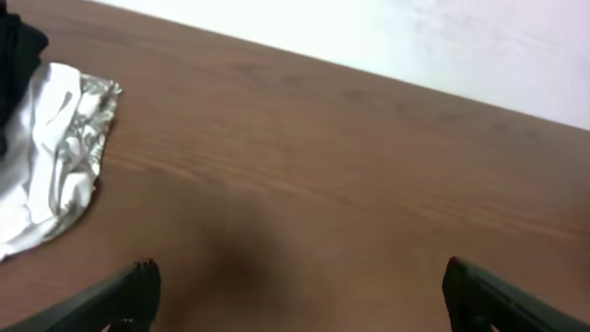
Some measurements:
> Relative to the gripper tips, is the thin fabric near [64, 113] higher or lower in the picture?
higher
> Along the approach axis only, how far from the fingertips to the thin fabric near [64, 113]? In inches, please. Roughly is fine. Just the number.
8
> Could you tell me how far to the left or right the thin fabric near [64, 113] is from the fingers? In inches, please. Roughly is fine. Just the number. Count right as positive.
-9
